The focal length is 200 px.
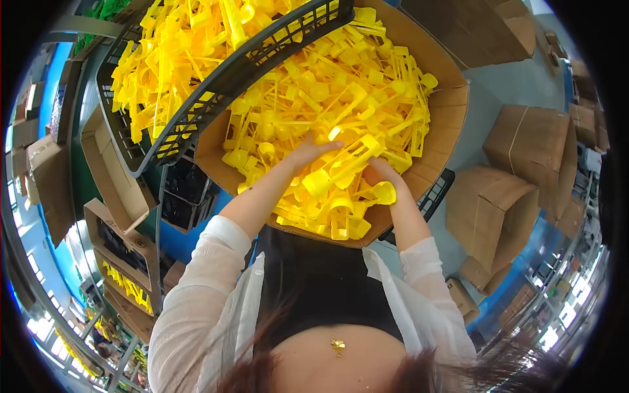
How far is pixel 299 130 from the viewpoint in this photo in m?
0.535

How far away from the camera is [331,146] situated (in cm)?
38.3

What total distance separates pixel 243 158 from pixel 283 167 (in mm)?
208

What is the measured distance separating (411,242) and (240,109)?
530mm

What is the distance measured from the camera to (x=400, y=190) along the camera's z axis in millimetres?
389

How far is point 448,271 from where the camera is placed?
1439 mm

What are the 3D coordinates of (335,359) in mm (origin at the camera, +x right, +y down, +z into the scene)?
(25, 151, 145)

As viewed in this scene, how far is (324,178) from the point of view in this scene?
0.355 meters

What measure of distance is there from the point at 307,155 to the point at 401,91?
348 millimetres

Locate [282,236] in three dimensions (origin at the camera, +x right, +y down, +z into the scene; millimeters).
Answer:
(-65, 92, 499)

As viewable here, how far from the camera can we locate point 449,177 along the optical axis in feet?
2.059

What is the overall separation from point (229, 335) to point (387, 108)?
0.612 metres

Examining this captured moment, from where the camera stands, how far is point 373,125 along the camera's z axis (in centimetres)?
43.6

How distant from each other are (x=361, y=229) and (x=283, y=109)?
1.251 ft

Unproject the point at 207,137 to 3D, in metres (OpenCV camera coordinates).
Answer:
(-0.280, -0.176, 0.492)

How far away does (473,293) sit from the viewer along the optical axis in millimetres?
1159

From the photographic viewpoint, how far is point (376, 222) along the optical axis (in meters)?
0.503
